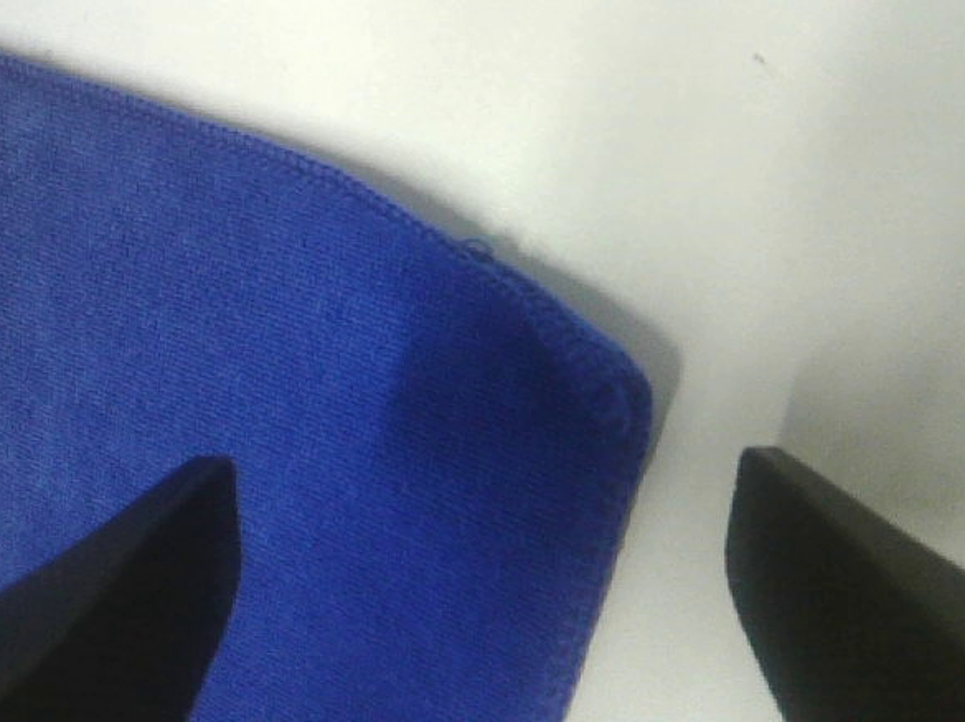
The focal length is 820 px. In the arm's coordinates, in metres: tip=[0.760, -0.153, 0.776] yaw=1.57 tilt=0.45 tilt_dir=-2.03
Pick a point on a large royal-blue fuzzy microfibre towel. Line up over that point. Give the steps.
Large royal-blue fuzzy microfibre towel: pixel (178, 289)
Spot straight below the gripper: (548, 439)
Error right in the picture ≈ -0.084 m
Error up in the picture ≈ 0.022 m
Picture right, in the arm's axes = (cos(yaw), sin(yaw)) = (cos(1.57), sin(1.57)) = (0.001, 1.000)
Picture up, in the arm's axes = (-sin(yaw), cos(yaw)) = (-1.000, 0.001)
Move = error right × picture right + error up × picture up = -0.084 × (0.001, 1.000) + 0.022 × (-1.000, 0.001) = (-0.022, -0.084) m
Target = tip + move = (0.760, -0.153) + (-0.022, -0.084) = (0.738, -0.237) m
Distance to move = √((-0.022)² + (-0.084)²) = 0.087 m
Already lined up (within 0.02 m)? 0.087 ≥ 0.02, so no
